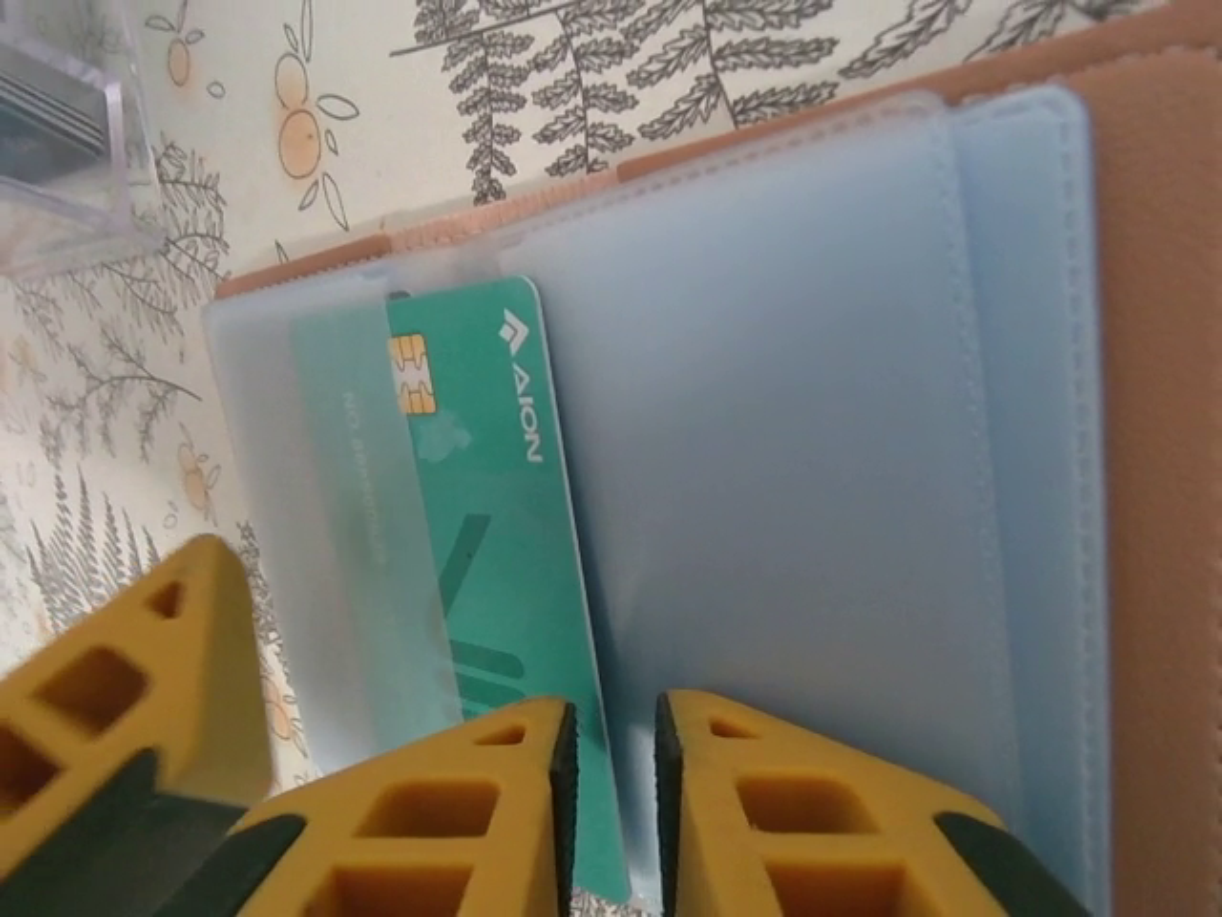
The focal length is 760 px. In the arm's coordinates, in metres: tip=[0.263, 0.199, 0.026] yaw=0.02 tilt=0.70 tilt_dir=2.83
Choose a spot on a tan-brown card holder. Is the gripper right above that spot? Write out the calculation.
Tan-brown card holder: pixel (1148, 287)
Where the gripper would land: (643, 712)
Error right in the image: about 0.046 m
Error up in the image: about 0.054 m
Image right, in the arm's axes = (cos(yaw), sin(yaw)) = (cos(0.02), sin(0.02)) = (1.000, 0.020)
Image up, in the arm's axes = (-sin(yaw), cos(yaw)) = (-0.020, 1.000)
Move = error right * image right + error up * image up = 0.046 * (1.000, 0.020) + 0.054 * (-0.020, 1.000) = (0.045, 0.055) m
Target = tip + move = (0.263, 0.199) + (0.045, 0.055) = (0.308, 0.254) m
Distance to move = sqrt(0.045^2 + 0.055^2) = 0.071 m
Lined up (within 0.02 m)? 0.071 >= 0.02, so no
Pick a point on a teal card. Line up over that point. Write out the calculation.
Teal card: pixel (497, 574)
Where the gripper would land: (643, 712)
Error right in the image: about -0.022 m
Error up in the image: about 0.015 m
Image right, in the arm's axes = (cos(yaw), sin(yaw)) = (cos(0.02), sin(0.02)) = (1.000, 0.020)
Image up, in the arm's axes = (-sin(yaw), cos(yaw)) = (-0.020, 1.000)
Move = error right * image right + error up * image up = -0.022 * (1.000, 0.020) + 0.015 * (-0.020, 1.000) = (-0.022, 0.015) m
Target = tip + move = (0.263, 0.199) + (-0.022, 0.015) = (0.241, 0.214) m
Distance to move = sqrt((-0.022)^2 + 0.015^2) = 0.027 m
Lined up already (within 0.02 m)? 0.027 >= 0.02, so no
